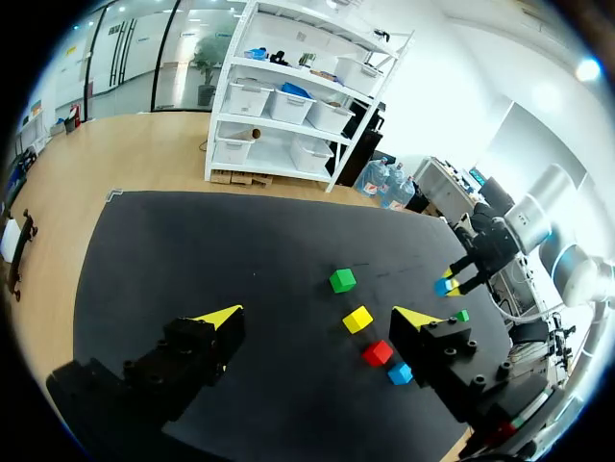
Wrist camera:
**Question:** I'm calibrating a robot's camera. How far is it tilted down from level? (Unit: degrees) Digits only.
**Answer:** 42

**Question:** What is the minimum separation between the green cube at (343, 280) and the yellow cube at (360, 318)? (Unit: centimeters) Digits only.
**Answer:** 3.9

